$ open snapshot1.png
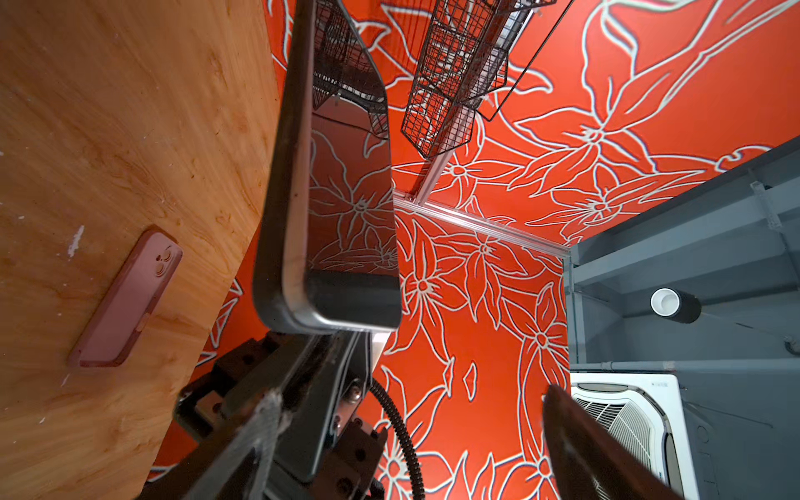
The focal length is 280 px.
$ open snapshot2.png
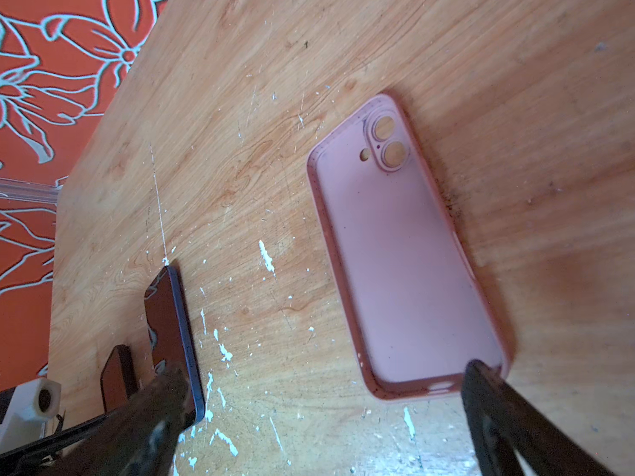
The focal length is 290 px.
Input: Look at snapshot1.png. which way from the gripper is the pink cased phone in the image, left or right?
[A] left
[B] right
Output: A
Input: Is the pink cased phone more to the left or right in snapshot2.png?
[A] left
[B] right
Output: B
